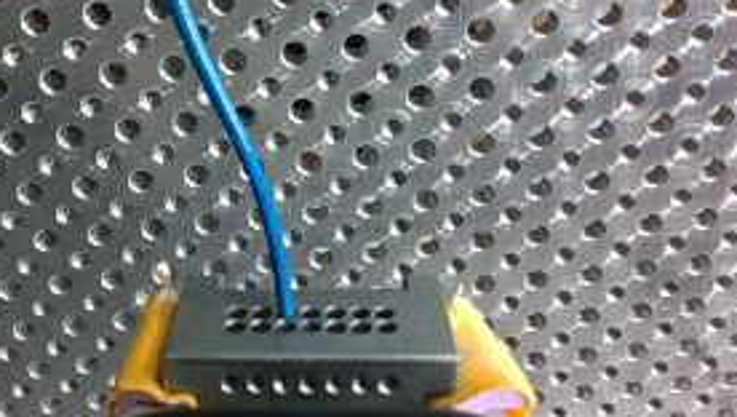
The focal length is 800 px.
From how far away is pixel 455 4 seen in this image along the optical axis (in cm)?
26.0

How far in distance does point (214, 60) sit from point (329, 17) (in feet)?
0.131

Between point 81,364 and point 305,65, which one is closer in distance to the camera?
point 305,65

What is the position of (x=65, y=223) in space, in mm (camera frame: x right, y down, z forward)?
(-110, 5, 285)

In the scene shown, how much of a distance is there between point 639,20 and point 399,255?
4.47 inches

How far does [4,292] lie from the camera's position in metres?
0.301

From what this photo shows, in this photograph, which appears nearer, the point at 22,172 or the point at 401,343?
the point at 401,343

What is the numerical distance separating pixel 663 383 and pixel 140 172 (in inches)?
8.98

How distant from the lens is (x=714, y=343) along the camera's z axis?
1.098 feet

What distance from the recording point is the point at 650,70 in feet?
0.898

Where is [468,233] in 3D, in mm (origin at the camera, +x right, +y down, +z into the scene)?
(37, 9, 300)

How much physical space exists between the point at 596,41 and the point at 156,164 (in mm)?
152

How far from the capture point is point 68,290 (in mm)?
302

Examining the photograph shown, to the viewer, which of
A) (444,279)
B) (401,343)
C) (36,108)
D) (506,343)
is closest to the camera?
(401,343)

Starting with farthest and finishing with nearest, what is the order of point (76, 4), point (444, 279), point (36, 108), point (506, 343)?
point (506, 343), point (444, 279), point (36, 108), point (76, 4)

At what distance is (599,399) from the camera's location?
1.135 feet

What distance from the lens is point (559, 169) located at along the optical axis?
29.0 centimetres

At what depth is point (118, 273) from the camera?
0.990 ft

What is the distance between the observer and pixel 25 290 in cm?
29.9

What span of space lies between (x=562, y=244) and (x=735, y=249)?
64 millimetres

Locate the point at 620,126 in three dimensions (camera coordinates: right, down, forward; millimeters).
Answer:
(86, -28, 283)

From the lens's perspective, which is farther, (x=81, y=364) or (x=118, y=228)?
(x=81, y=364)

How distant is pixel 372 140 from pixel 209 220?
0.068m
